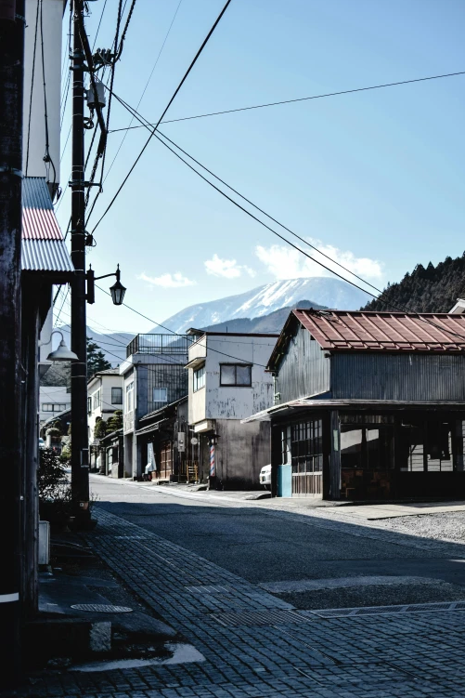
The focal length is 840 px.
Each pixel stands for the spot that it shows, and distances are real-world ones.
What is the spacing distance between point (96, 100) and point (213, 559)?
30.9 ft

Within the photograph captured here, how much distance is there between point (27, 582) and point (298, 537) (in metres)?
9.69

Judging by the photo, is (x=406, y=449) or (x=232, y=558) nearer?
(x=232, y=558)

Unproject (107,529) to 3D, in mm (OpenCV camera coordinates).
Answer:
(-2593, 3727, 17376)

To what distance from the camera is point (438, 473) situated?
90.1ft

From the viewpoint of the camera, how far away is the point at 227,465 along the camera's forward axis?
40644mm

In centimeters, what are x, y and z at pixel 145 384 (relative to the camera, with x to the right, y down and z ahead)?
(-624, 252, 5999)

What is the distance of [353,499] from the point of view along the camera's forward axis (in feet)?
88.1

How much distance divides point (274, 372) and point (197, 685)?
28.8 meters

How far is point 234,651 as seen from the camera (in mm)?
6782

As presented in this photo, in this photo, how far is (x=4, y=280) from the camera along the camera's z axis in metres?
5.78

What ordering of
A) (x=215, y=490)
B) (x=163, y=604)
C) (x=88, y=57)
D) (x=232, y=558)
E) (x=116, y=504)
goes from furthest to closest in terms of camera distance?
(x=215, y=490)
(x=116, y=504)
(x=88, y=57)
(x=232, y=558)
(x=163, y=604)

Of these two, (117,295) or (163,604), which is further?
(117,295)

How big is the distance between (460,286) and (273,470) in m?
29.4

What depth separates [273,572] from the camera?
37.3 feet

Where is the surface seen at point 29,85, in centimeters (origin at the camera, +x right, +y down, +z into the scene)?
(-596, -770, 2456)

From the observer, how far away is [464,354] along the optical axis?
28066mm

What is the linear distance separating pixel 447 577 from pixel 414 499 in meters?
16.0

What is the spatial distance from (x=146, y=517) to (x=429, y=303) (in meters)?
42.1

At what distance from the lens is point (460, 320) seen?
1222 inches

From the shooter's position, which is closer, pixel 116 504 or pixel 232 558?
pixel 232 558

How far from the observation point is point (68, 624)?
6.41 meters

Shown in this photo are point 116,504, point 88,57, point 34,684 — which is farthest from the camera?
point 116,504
